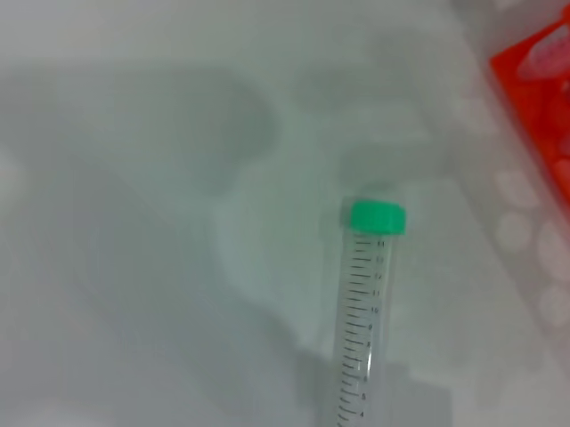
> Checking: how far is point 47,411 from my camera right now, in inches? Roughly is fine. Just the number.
8
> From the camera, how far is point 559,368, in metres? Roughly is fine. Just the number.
0.24
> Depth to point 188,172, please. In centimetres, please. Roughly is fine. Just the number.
22
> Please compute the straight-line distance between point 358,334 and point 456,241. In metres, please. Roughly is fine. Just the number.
0.06
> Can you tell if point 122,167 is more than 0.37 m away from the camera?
nope
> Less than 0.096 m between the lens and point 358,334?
nope
